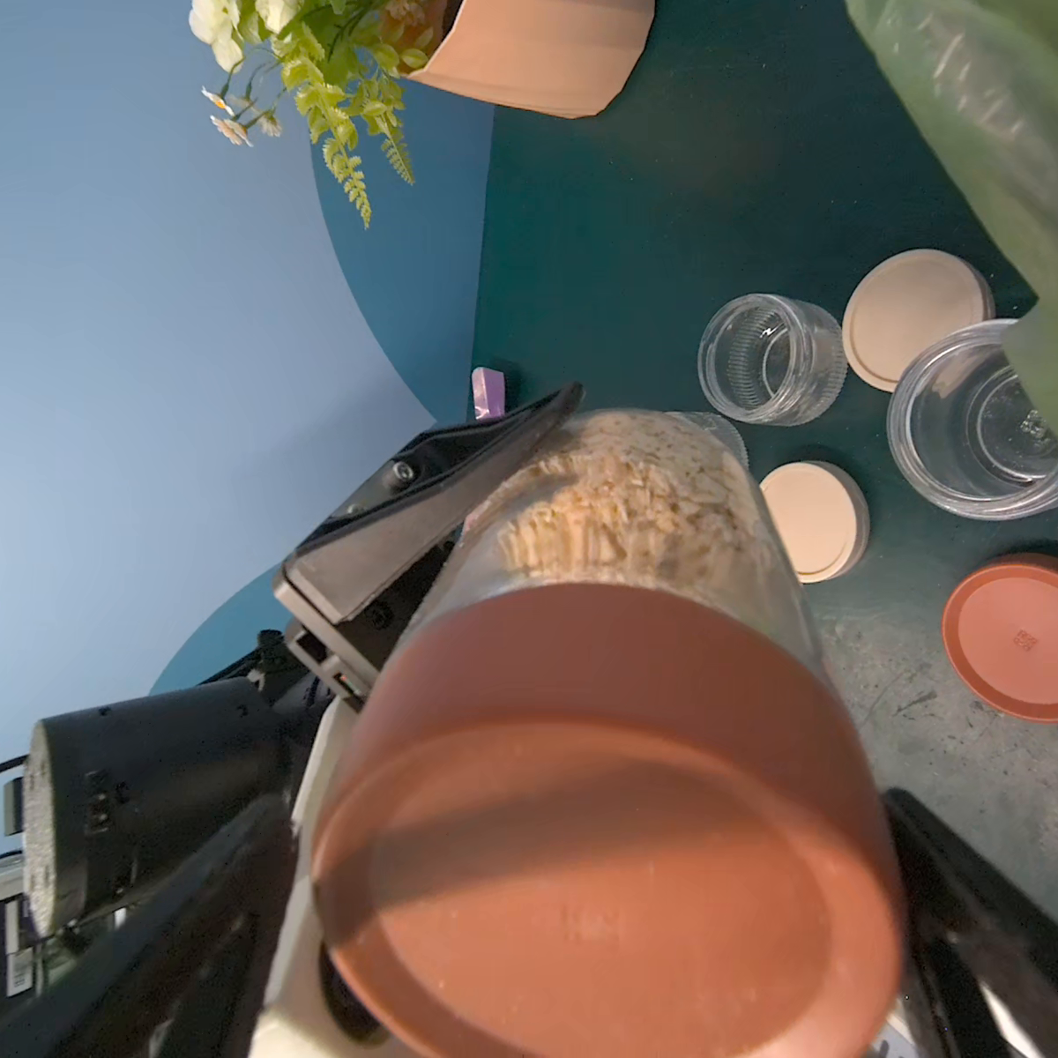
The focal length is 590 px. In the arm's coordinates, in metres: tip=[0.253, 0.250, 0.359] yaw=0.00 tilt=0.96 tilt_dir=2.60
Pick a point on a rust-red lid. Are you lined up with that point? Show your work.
Rust-red lid: at (1036, 629)
Where the gripper would land if lowered vertically: (567, 833)
Gap right in the picture: about -0.013 m (measured parallel to the ground, though from here the point appears right of the landing spot)
Gap up in the picture: about -0.021 m (measured parallel to the ground, though from here the point appears above the landing spot)
Picture right, in the arm's axes = (cos(yaw), sin(yaw)) = (cos(0.00), sin(0.00)) = (1.000, 0.000)
Picture up, in the arm's axes = (-sin(yaw), cos(yaw)) = (0.000, 1.000)
Move = gap right * picture right + gap up * picture up = -0.013 * (1.000, 0.000) + (-0.021) * (0.000, 1.000) = (-0.013, -0.021) m
Goal = tip + move = (0.253, 0.250) + (-0.013, -0.021) = (0.240, 0.229) m
Length of the move = sqrt((-0.013)^2 + (-0.021)^2) = 0.025 m
Lined up (within 0.02 m)? 0.025 >= 0.02, so no
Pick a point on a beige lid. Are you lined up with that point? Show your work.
Beige lid: at (925, 295)
Where the gripper would land if lowered vertically: (567, 833)
Gap right in the picture: about -0.069 m (measured parallel to the ground, though from here the point appears right of the landing spot)
Gap up in the picture: about 0.156 m
Picture right, in the arm's axes = (cos(yaw), sin(yaw)) = (cos(0.00), sin(0.00)) = (1.000, 0.000)
Picture up, in the arm's axes = (-sin(yaw), cos(yaw)) = (0.000, 1.000)
Move = gap right * picture right + gap up * picture up = -0.069 * (1.000, 0.000) + 0.156 * (0.000, 1.000) = (-0.069, 0.156) m
Goal = tip + move = (0.253, 0.250) + (-0.069, 0.156) = (0.184, 0.406) m
Length of the move = sqrt((-0.069)^2 + 0.156^2) = 0.171 m
Lined up (within 0.02 m)? 0.171 >= 0.02, so no
